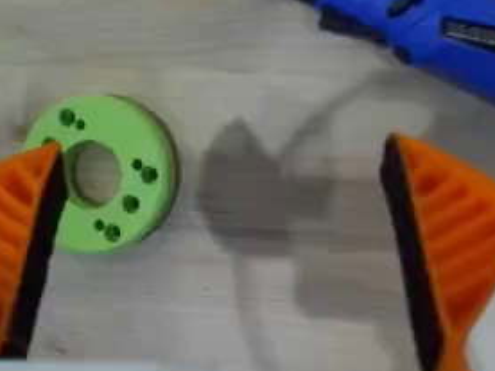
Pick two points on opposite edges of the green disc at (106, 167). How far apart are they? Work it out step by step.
True size ≈ 8.5 cm
Opposite edges: (84, 98), (131, 245)
Size in pixels = √((131 − 84)² + (245 − 98)²) = 154 px
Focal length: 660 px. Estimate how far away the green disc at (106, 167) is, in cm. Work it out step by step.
Depth = focal length × true size / size in pixels = 660 × 8.5 / 154 = 36.4 cm
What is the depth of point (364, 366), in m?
0.34
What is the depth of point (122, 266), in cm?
37.8
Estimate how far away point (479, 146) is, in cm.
33.4
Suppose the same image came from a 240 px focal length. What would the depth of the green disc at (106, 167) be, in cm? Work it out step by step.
Depth = focal length × true size / size in pixels = 240 × 8.5 / 154 = 13.2 cm
